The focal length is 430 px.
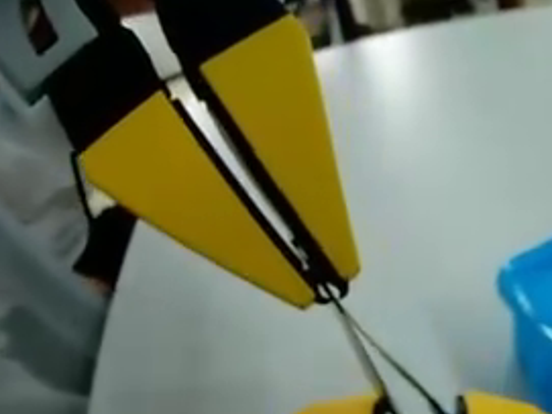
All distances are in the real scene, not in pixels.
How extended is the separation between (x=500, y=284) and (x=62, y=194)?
2.748ft

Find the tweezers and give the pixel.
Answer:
(379,370)

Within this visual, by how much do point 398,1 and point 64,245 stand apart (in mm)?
2317

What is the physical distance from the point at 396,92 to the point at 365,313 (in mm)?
301

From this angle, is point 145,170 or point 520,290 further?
point 520,290

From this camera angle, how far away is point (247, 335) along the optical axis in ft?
0.777

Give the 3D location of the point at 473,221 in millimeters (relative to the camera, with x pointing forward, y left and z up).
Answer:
(245, -120, -10)

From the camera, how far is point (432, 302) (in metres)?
0.208

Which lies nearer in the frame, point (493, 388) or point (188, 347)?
point (493, 388)

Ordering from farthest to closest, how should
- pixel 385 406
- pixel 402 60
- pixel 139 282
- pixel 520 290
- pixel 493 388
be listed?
1. pixel 402 60
2. pixel 139 282
3. pixel 493 388
4. pixel 520 290
5. pixel 385 406

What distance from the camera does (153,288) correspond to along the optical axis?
0.302 m

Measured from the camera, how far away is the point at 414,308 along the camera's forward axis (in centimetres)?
21.0

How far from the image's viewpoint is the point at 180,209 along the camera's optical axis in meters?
0.073

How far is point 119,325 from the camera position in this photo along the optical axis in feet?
0.923

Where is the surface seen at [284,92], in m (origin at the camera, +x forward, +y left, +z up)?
(0.073, -0.001, 0.020)

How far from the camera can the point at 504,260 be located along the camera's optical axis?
0.211 metres

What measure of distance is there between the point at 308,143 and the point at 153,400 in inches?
8.02

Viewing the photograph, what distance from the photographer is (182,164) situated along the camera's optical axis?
0.240 ft
